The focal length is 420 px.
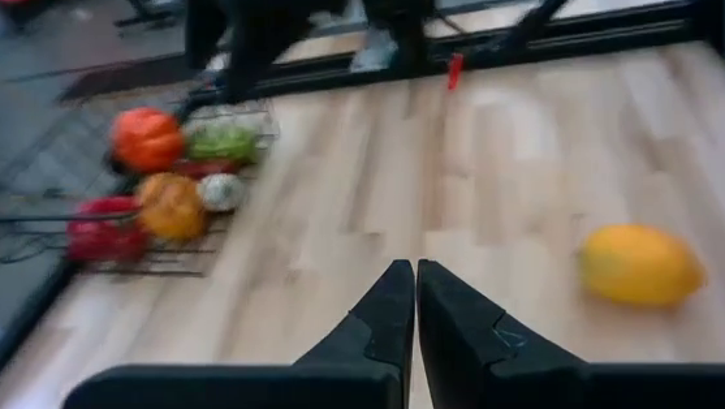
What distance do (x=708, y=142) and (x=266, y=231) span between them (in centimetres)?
45.0

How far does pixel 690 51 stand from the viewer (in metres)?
0.484

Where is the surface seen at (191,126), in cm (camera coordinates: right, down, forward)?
(-26.5, -12.1, 66.3)

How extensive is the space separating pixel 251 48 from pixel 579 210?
12.03 inches

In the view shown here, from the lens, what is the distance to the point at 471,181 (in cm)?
43.4

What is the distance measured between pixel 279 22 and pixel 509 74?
0.386m

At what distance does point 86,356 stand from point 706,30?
0.765 m

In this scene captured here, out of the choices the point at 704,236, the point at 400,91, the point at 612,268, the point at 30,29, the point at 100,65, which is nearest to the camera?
the point at 612,268

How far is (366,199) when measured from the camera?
0.457 m

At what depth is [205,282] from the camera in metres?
0.437

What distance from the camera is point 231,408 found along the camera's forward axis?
0.119 feet

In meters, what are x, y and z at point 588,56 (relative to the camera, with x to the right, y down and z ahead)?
(0.291, -0.190, 0.528)

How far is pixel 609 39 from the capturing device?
0.517m

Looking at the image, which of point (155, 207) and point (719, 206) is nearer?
point (719, 206)

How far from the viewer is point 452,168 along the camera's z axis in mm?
454

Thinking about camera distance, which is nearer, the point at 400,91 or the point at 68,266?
the point at 68,266

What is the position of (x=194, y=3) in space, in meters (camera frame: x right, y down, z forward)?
(-0.121, -0.145, 0.305)

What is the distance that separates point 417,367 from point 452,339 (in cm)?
26.8

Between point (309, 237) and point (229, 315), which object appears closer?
point (229, 315)

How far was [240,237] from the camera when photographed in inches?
18.44

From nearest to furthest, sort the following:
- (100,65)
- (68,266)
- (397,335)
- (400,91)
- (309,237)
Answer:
(397,335)
(309,237)
(68,266)
(400,91)
(100,65)

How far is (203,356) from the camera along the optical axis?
0.377 meters

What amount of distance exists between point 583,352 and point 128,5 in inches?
217.14
